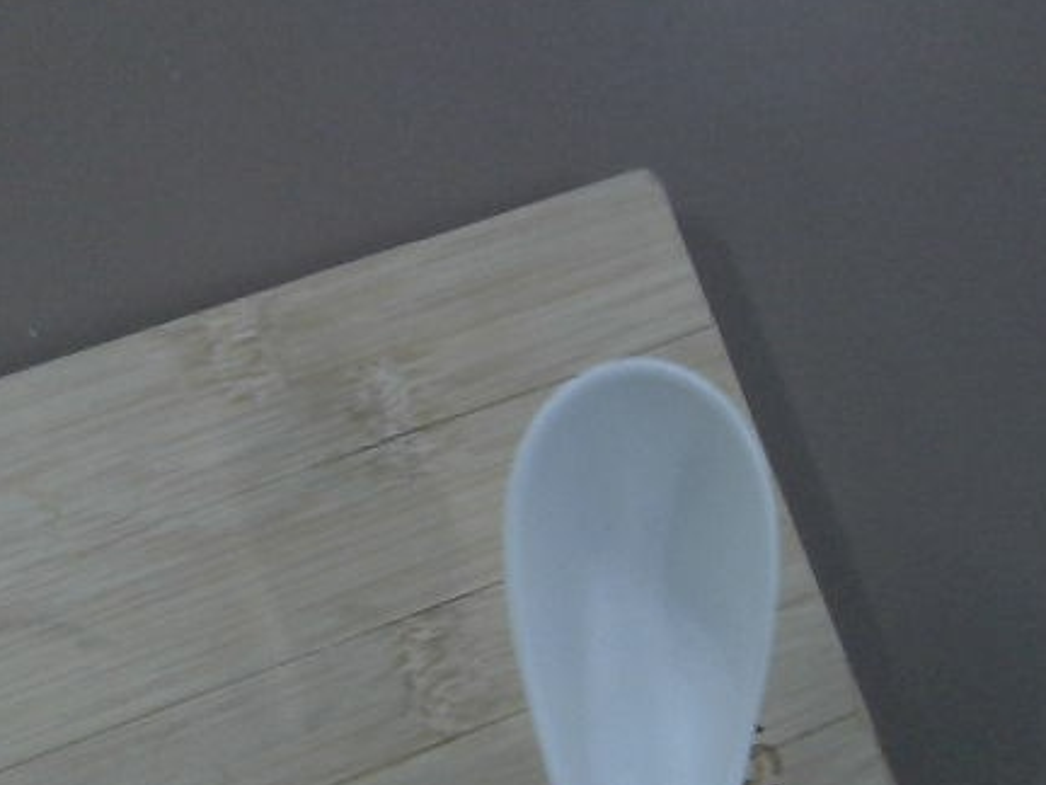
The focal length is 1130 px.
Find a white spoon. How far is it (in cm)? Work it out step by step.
Location: (638, 493)
Edge pixels: (526, 686), (761, 686)
Apparent size = 761 - 526 = 235 px
Physical size ~ 3.4 cm
Depth = focal length * physical size / apparent size = 1130 * 3.4 / 235 = 16.3 cm
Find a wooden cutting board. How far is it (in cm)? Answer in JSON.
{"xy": [165, 735], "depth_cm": 18.9}
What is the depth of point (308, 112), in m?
0.226
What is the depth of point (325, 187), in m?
0.223
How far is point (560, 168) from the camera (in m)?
0.230
